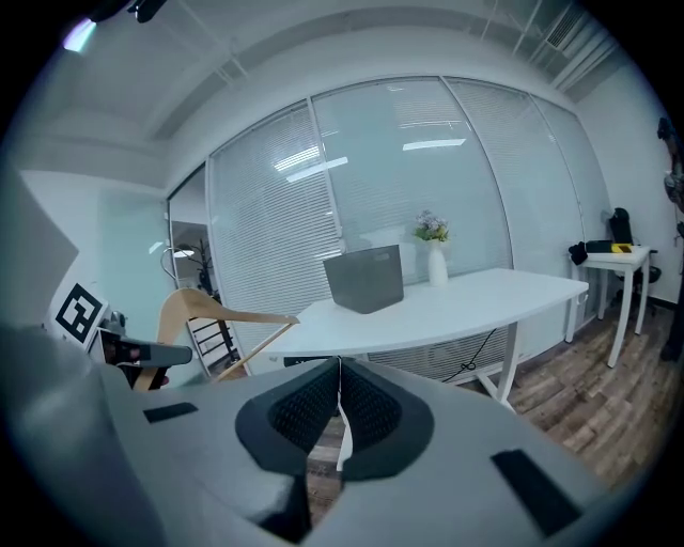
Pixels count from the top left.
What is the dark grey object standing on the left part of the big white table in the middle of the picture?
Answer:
It is an open laptop.
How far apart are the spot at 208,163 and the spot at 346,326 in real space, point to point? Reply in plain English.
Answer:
~189.1 centimetres
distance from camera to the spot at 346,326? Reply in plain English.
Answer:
Somewhere near 52.8 centimetres.
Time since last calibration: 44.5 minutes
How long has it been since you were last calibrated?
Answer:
44.5 minutes.
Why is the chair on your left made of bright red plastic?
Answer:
It isn't; it looks like light-coloured wood.
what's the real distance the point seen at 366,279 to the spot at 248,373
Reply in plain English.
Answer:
144.1 centimetres
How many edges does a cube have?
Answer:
Twelve.
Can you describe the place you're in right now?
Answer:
I'm in an office-like room with glass partition walls, blinds and a wood-patterned floor. A large white table stands in front of me, with a wooden chair to its left and a smaller white table off to the right. My gripper is visible at the bottom of the view.
